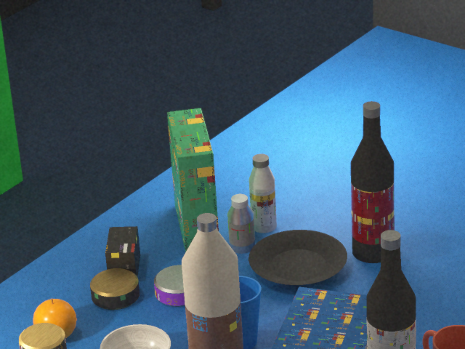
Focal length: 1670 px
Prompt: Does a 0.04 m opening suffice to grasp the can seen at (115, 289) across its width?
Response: no

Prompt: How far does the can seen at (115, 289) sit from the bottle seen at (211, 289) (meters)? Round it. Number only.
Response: 0.4

